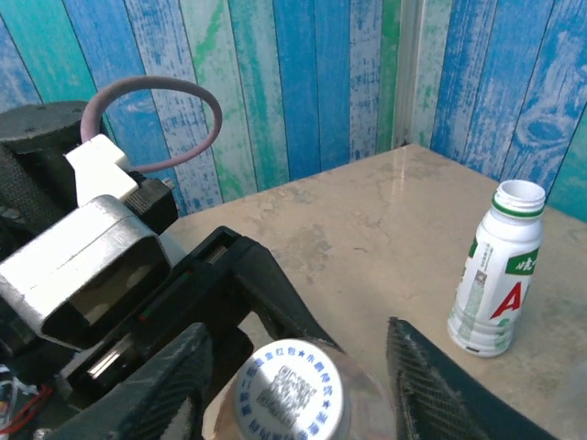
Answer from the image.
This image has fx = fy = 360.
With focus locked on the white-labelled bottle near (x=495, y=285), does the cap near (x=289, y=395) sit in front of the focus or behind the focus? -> In front of the focus.
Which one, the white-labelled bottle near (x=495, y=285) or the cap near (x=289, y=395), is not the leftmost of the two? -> The white-labelled bottle.
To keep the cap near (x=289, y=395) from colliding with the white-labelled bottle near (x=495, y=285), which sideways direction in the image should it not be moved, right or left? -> Right.
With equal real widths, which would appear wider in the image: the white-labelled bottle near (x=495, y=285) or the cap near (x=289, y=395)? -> The cap.
